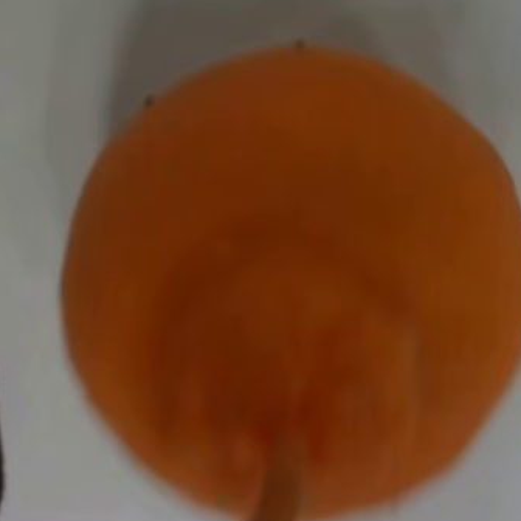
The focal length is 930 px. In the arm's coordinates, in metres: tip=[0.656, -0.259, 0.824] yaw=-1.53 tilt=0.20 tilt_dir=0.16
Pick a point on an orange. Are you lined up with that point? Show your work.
Orange: at (296, 284)
Where the gripper would land: (347, 367)
Error right in the picture ≈ -0.008 m
Error up in the picture ≈ 0.011 m
Picture right, in the arm's axes = (cos(yaw), sin(yaw)) = (cos(-1.53), sin(-1.53)) = (0.041, -0.999)
Picture up, in the arm's axes = (-sin(yaw), cos(yaw)) = (0.999, 0.041)
Move = error right * picture right + error up * picture up = -0.008 * (0.041, -0.999) + 0.011 * (0.999, 0.041) = (0.011, 0.008) m
New position = tip + move = (0.656, -0.259) + (0.011, 0.008) = (0.667, -0.251) m
Distance to move = sqrt(0.011^2 + 0.008^2) = 0.014 m
Lined up (within 0.02 m)? 0.014 < 0.02, so yes
